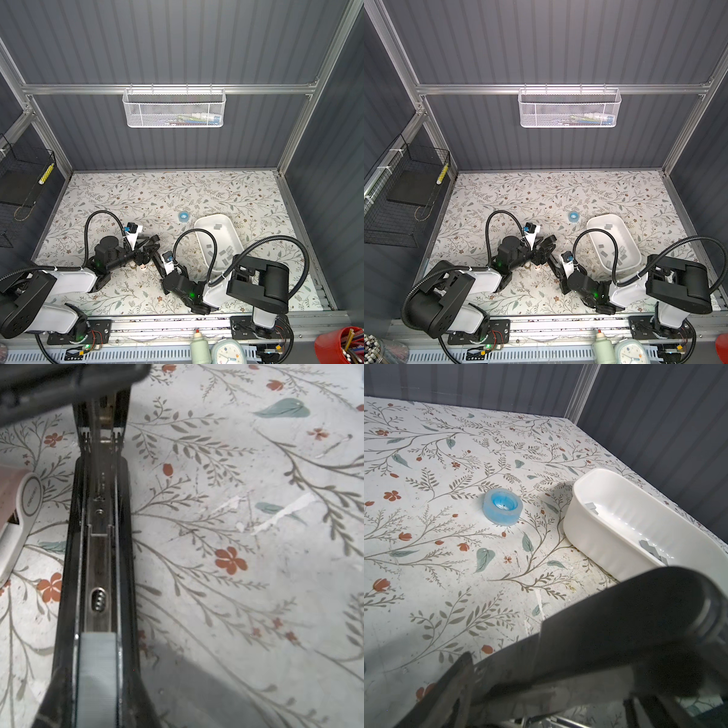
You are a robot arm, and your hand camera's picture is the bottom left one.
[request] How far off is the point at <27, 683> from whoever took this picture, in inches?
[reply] 4.5 inches
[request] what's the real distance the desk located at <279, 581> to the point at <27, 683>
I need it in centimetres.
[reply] 12.1 centimetres
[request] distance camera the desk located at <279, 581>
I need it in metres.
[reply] 0.152 metres
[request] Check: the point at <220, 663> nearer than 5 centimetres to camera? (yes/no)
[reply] no
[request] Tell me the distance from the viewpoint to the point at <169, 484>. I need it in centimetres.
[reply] 17.2 centimetres
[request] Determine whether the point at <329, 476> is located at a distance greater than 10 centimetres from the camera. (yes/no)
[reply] yes
